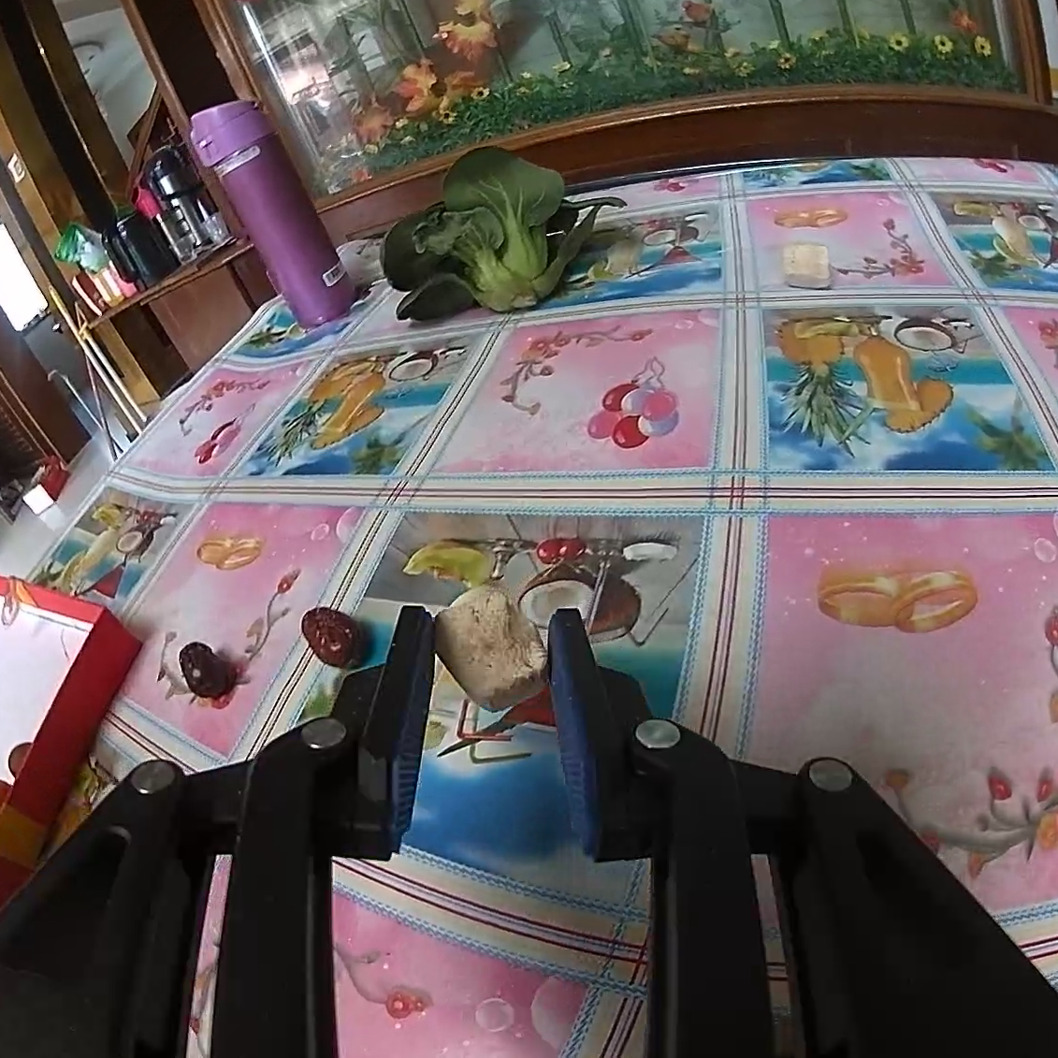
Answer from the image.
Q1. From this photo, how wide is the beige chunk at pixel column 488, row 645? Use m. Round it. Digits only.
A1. 0.02

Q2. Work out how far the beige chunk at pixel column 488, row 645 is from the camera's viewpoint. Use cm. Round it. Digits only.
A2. 12

